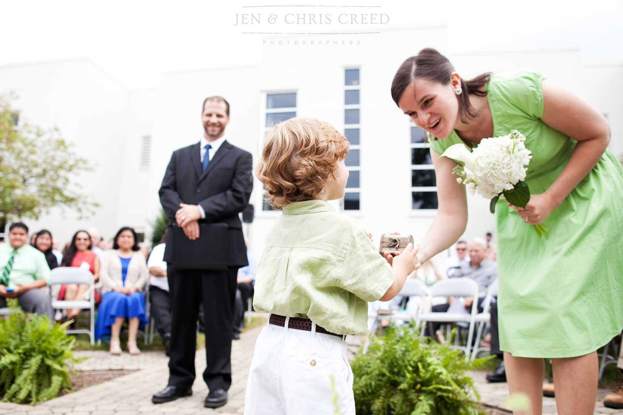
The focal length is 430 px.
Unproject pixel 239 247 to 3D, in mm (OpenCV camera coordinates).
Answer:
(-584, 325, 3475)

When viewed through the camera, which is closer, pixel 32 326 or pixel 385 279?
pixel 385 279

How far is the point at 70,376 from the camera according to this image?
423 centimetres

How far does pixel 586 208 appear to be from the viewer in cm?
180

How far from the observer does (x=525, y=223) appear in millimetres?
1982

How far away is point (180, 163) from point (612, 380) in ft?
15.4

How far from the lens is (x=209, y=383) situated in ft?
10.9

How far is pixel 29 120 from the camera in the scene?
18.5m

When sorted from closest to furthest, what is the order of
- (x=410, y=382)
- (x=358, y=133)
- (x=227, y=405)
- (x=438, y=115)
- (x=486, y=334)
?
(x=438, y=115)
(x=410, y=382)
(x=227, y=405)
(x=486, y=334)
(x=358, y=133)

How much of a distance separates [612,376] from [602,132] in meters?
3.83

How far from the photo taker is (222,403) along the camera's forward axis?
3234mm

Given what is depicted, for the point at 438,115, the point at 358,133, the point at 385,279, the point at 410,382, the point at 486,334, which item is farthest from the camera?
the point at 358,133

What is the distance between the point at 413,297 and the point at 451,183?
15.7ft

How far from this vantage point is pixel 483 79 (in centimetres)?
200

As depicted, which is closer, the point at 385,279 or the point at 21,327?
the point at 385,279

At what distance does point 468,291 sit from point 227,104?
4.04 m

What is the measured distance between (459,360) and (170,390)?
86.9 inches

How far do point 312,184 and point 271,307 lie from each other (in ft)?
1.61

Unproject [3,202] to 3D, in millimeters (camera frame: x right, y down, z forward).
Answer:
(-10171, -179, 14180)

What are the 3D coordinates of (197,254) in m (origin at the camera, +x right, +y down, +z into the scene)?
(-0.88, 0.36, 3.31)

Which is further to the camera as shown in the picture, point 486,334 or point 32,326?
point 486,334

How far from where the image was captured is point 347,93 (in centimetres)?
1469

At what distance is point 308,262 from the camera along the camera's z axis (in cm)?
155
